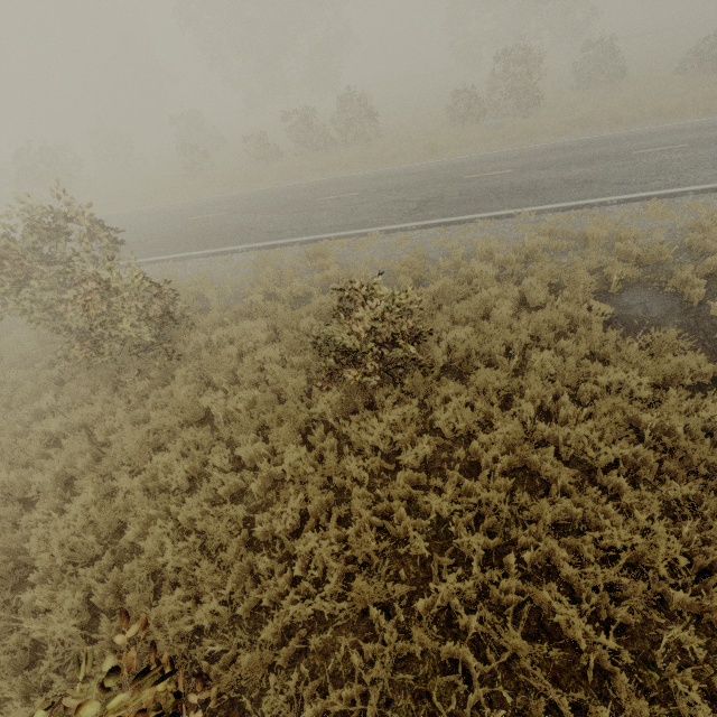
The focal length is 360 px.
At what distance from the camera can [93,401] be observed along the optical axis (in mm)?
7125

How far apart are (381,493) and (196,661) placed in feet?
9.19

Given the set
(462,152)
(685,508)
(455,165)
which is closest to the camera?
(685,508)

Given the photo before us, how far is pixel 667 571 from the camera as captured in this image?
3703 millimetres

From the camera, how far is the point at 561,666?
11.6 ft

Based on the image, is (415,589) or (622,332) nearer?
(415,589)

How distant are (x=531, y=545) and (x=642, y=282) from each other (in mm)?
6934

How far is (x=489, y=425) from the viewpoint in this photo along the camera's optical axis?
5770 millimetres

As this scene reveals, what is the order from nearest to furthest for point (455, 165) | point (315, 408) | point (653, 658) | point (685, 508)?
point (653, 658), point (685, 508), point (315, 408), point (455, 165)

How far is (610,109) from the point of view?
18.6 meters

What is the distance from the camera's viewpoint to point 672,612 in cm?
370

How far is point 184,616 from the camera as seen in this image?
4.05 metres

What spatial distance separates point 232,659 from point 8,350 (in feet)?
33.9

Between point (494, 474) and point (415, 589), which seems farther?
point (494, 474)

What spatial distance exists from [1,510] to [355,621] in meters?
5.82

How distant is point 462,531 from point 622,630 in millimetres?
1730

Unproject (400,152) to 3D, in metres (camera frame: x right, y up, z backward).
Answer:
(2.27, 11.11, -19.38)

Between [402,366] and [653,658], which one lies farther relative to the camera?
[402,366]

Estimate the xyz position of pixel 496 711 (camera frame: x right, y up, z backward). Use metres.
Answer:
(1.30, -3.32, -3.37)
